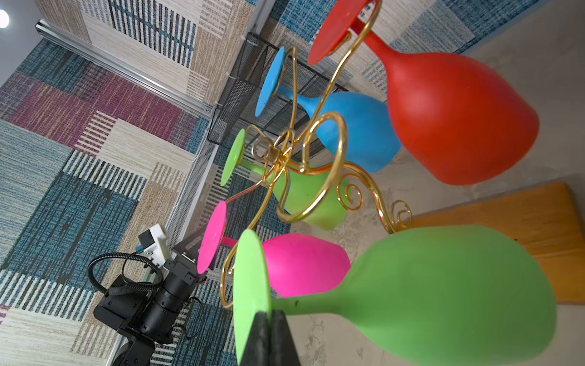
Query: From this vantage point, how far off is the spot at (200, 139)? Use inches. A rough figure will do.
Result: About 34 inches
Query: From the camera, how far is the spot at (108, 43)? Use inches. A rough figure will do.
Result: About 27 inches
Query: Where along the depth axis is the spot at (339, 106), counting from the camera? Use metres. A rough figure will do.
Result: About 0.28 metres
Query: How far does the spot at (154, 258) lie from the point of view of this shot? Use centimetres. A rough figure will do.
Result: About 44 centimetres
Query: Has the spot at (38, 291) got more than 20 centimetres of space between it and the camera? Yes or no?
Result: Yes
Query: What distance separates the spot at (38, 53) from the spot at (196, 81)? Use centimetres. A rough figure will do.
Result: About 47 centimetres
